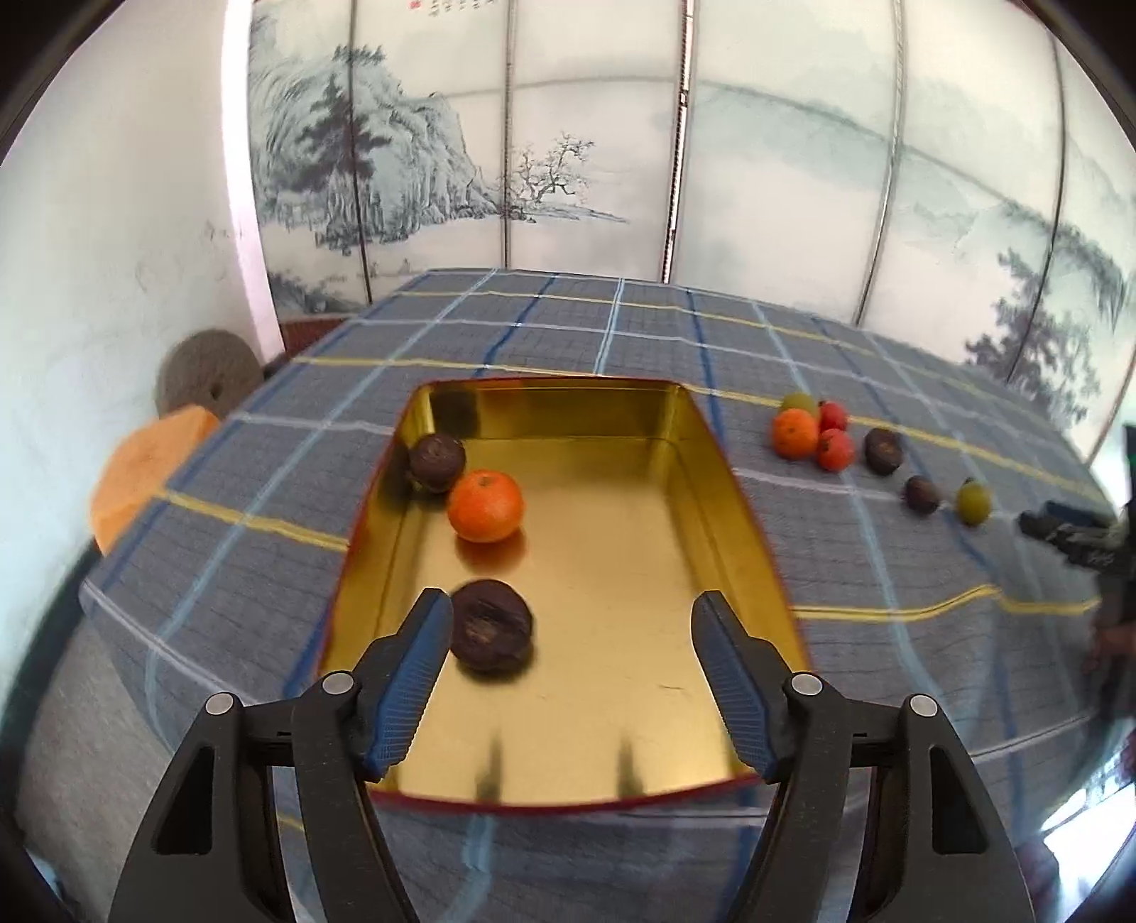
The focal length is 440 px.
Of the two, the orange located at (x=487, y=504) and the gold tray, which is closest to the camera? Answer in a sentence. The orange is nearer the lens.
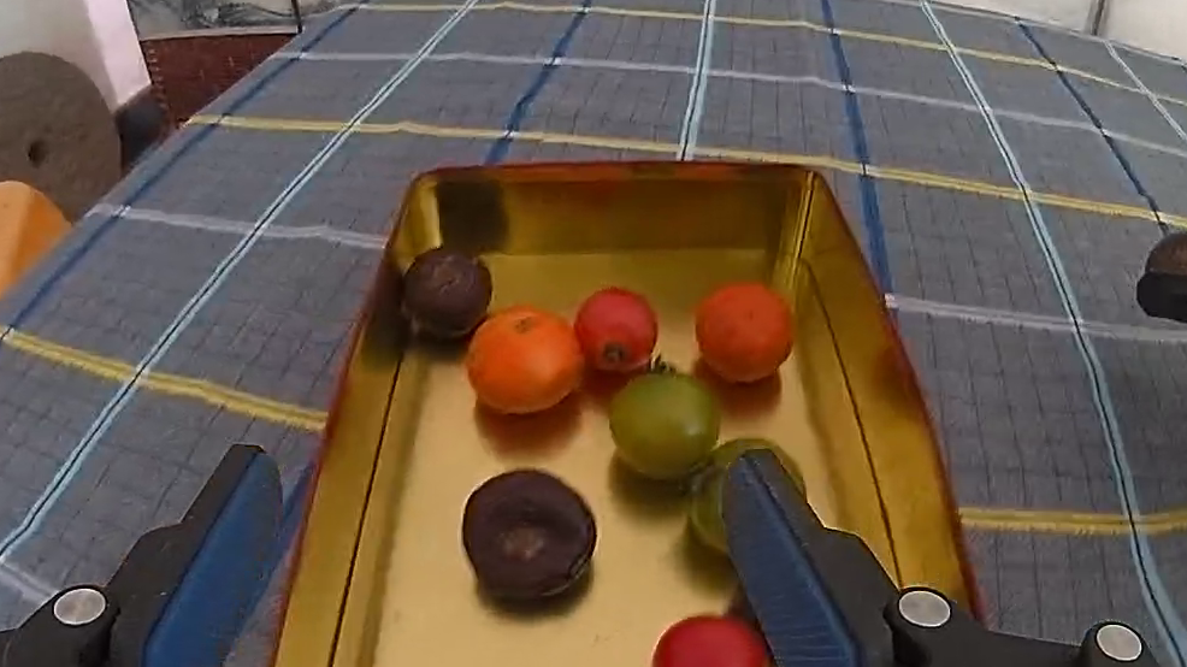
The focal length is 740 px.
Of the two, the plaid cloth and the red tomato located at (x=712, y=663), which is closest to the camera? Answer in a sentence. The red tomato is nearer the lens.
